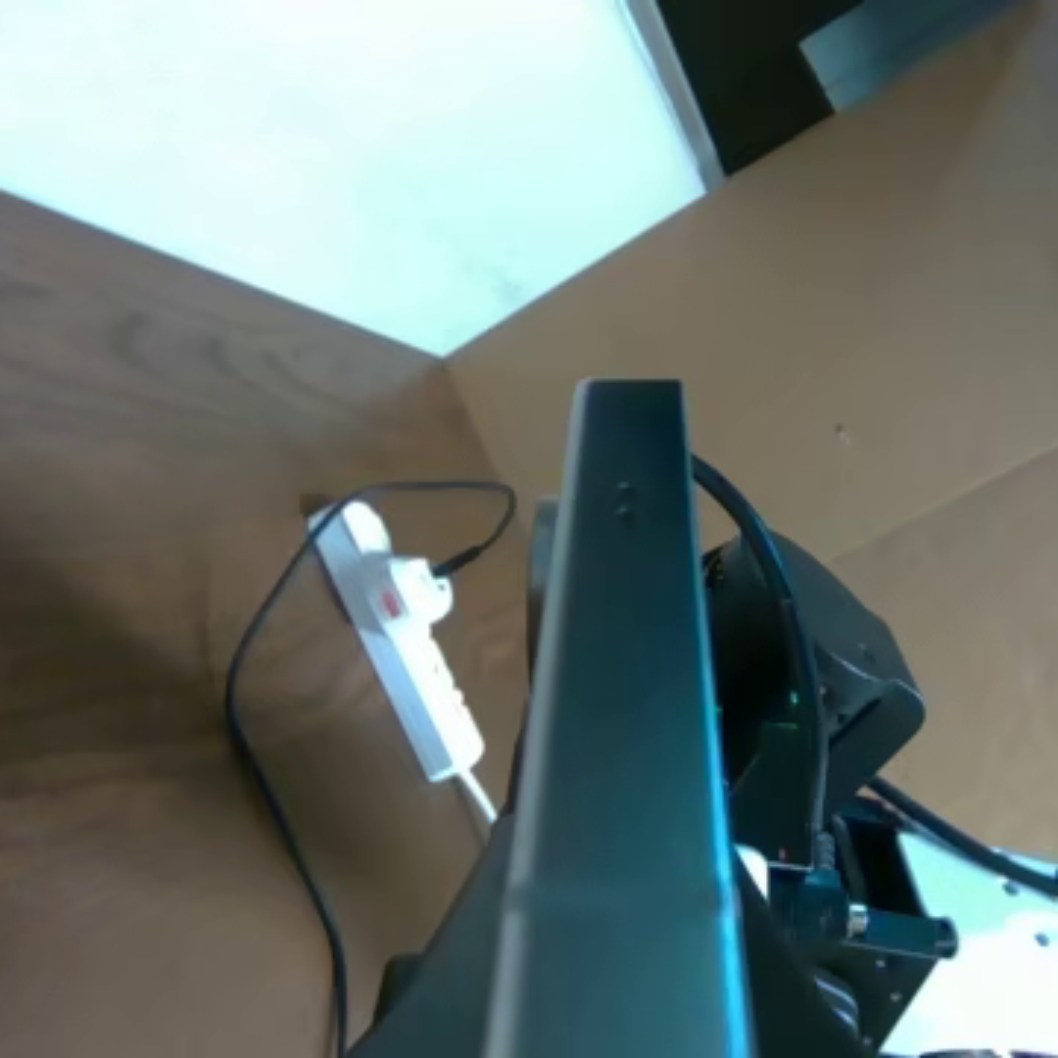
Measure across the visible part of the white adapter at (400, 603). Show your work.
True size ≈ 20.5 cm
Edge pixels: (351, 503), (477, 759)
Size in the image = √((477 − 351)² + (759 − 503)²) = 285 px
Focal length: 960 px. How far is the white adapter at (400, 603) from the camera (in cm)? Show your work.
Distance = focal length × true size / size in the image = 960 × 20.5 / 285 = 69.1 cm
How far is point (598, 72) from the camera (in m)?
0.744
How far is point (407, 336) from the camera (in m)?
1.033
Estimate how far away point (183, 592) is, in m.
0.524
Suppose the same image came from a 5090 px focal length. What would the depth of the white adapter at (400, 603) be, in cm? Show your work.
Distance = focal length × true size / size in the image = 5090 × 20.5 / 285 = 366.1 cm
